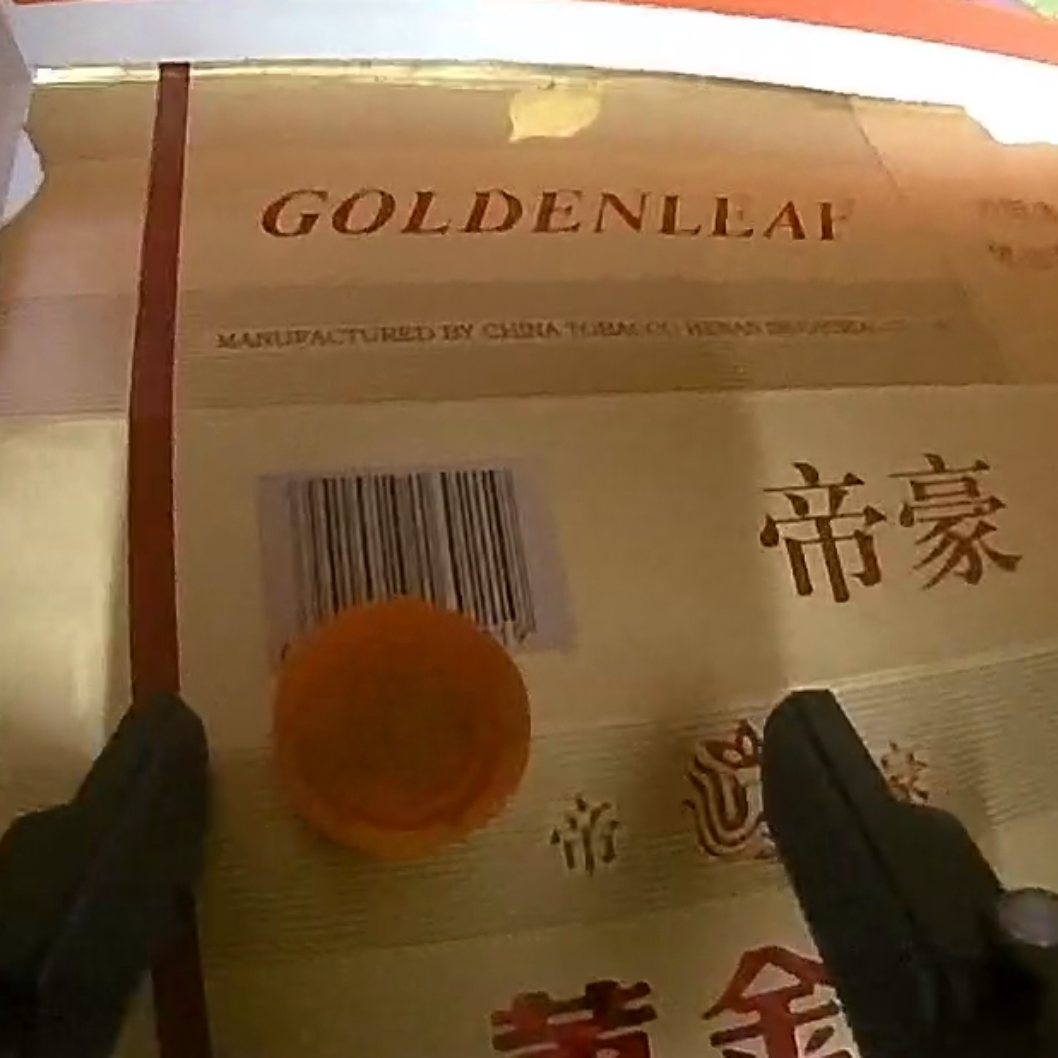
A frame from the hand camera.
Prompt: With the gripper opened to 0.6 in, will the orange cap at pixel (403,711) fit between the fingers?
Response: nope

